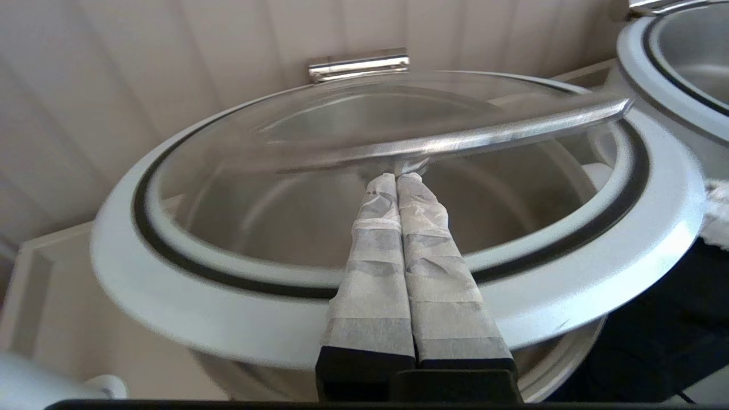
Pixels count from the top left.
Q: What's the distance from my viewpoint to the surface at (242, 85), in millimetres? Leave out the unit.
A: 425
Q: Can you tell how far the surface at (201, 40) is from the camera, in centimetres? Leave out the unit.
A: 38.2
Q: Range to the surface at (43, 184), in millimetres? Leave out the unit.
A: 401
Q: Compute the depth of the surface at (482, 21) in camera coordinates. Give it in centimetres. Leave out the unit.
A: 48.3
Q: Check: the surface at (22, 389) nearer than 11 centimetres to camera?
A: Nope.
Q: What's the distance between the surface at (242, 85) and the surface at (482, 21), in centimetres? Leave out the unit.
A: 32.3
